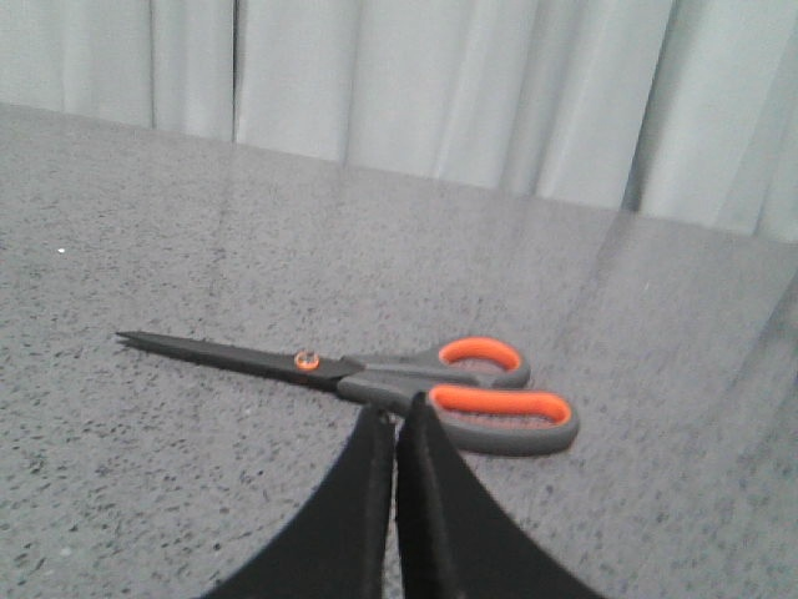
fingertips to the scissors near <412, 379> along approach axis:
5.3 inches.
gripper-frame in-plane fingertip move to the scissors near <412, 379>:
0.3 inches to the right, then 2.5 inches down.
